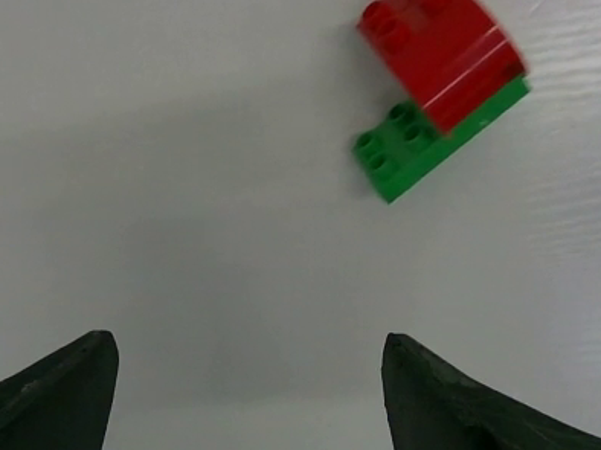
1. Would the red lego at [437, 37] have a bigger row number than the green lego at [430, 147] in an image array where row 0 is the top?
no
2. Would an arrow drawn from the gripper pointing toward the red lego at [437, 37] aim to the right or left?
right
3. Where would you grab the green lego at [430, 147], its left or right side, to pull it in toward the middle of the image?
left
